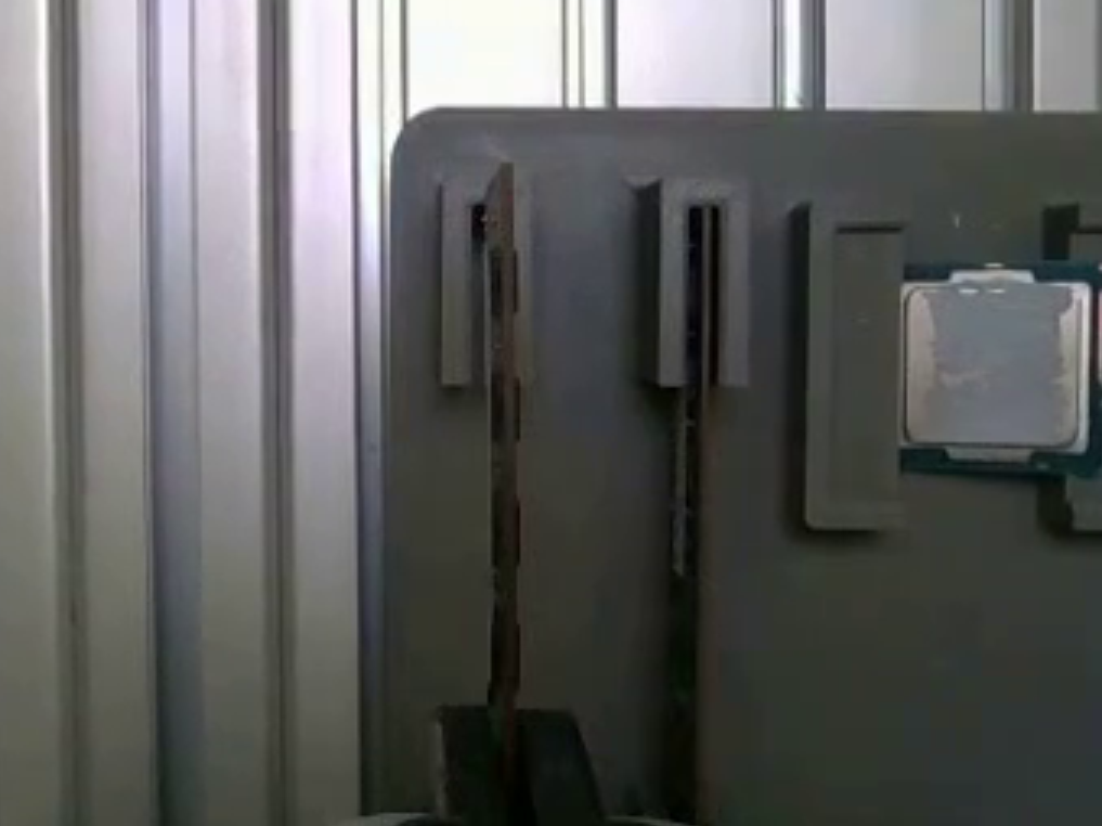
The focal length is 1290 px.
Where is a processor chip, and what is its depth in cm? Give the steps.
Location: (999, 339)
Edge pixels: (1004, 268), (1004, 469)
Size in the image = 469 - 268 = 201 px
Real size ~ 3.5 cm
Distance from the camera = focal length * real size / size in the image = 1290 * 3.5 / 201 = 22.5 cm
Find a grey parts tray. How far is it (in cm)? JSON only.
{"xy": [983, 678], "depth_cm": 23.4}
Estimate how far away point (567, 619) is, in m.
0.23
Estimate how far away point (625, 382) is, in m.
0.23
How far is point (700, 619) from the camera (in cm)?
23.1
